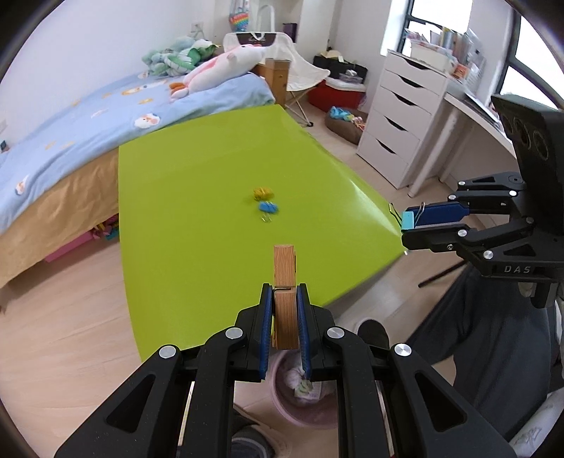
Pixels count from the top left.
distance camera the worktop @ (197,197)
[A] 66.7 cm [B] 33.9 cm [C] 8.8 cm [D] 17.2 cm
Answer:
[B] 33.9 cm
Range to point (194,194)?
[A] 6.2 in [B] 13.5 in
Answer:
[B] 13.5 in
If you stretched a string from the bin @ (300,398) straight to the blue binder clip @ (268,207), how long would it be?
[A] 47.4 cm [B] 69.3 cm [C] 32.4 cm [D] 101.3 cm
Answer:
[A] 47.4 cm
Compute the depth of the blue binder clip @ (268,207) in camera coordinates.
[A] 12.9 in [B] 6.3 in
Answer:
[A] 12.9 in
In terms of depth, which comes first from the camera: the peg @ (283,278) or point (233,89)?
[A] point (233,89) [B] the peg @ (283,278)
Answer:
[B] the peg @ (283,278)
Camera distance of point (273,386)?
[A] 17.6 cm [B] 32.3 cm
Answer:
[B] 32.3 cm
